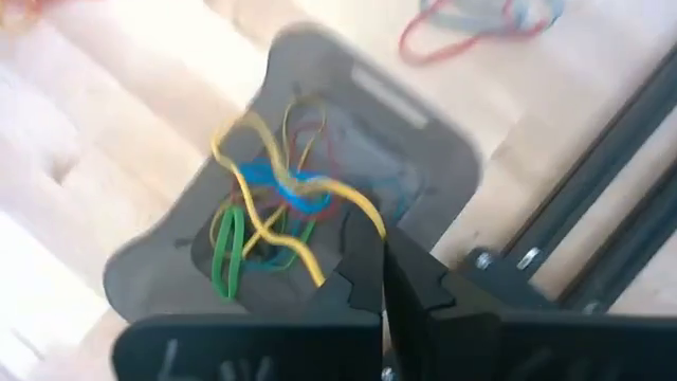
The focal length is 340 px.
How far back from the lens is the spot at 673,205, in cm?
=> 23.4 centimetres.
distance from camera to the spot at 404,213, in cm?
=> 26.1 centimetres.
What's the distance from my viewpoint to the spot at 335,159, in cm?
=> 26.4 centimetres.
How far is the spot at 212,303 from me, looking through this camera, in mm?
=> 249 millimetres.
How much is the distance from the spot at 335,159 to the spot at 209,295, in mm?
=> 138 millimetres.
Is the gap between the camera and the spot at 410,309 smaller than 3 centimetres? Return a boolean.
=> False
